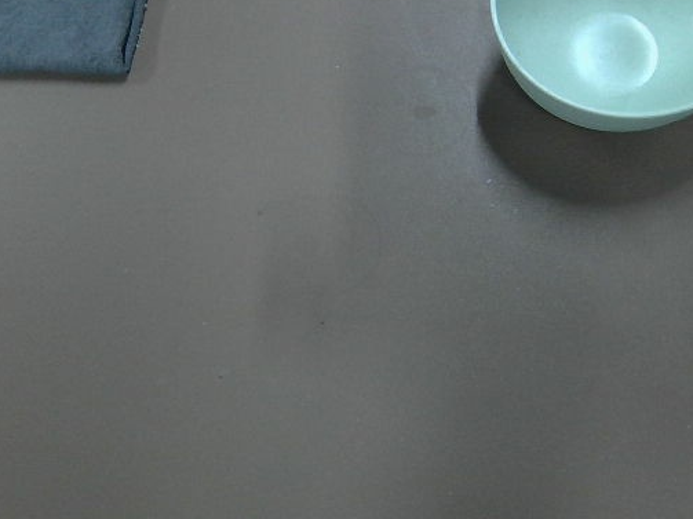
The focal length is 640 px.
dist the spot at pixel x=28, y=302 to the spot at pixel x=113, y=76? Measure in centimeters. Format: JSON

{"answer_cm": 15.3}

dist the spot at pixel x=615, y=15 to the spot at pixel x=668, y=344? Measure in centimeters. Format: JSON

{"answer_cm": 18.5}

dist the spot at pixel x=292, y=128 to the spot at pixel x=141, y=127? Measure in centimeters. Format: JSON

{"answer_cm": 9.9}

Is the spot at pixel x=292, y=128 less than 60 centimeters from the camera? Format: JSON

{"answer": true}

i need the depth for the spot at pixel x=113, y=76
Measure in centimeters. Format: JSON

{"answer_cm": 41.8}

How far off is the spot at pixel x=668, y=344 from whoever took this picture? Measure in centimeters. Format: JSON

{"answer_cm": 31.4}

